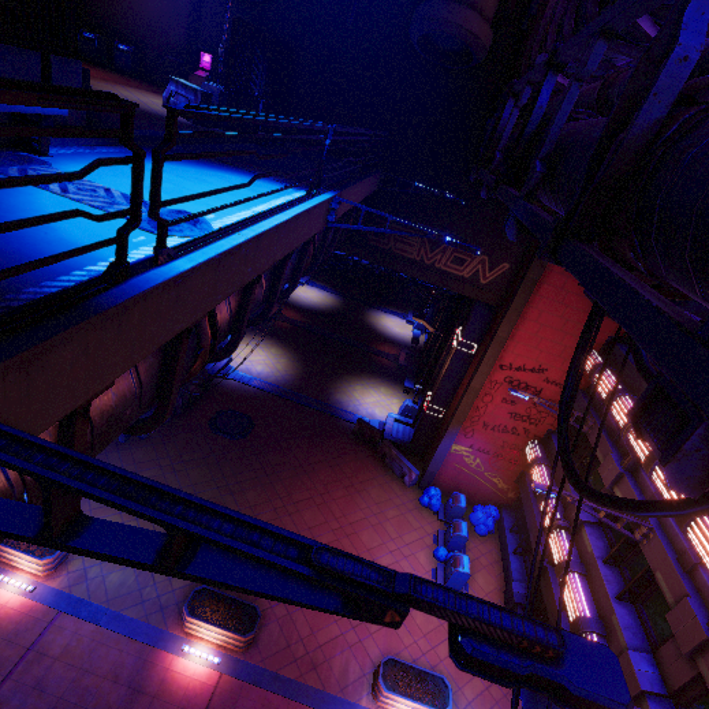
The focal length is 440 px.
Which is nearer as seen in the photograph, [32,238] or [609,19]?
[32,238]

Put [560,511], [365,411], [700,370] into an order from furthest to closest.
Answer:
[365,411] → [560,511] → [700,370]

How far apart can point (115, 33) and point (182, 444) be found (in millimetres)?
18644

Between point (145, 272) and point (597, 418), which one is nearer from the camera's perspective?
point (145, 272)

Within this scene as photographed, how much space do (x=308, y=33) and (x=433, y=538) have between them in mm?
20701

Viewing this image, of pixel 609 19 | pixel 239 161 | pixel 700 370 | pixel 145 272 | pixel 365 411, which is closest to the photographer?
pixel 700 370

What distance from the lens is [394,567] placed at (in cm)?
1714

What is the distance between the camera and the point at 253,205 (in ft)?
22.9

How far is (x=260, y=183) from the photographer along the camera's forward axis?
855cm

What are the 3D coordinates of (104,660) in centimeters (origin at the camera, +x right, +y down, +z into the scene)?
(-684, 837, 1200)

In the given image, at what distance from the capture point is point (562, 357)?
56.7 feet

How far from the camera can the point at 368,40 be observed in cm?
1592

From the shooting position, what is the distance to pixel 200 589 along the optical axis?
13.5 m

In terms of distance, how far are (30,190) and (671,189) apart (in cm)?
597

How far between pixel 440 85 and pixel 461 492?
17455 mm

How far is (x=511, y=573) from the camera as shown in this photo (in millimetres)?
17794

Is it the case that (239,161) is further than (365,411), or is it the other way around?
(365,411)

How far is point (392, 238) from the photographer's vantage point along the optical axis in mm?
18336

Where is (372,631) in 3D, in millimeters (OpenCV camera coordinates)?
(598, 9352, 14774)

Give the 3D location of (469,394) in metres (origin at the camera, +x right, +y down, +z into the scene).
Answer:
(4.87, 1.69, 18.55)

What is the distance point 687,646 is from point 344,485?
13172 mm

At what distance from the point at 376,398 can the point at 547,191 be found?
69.8 ft

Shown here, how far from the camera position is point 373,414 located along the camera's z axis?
83.6ft
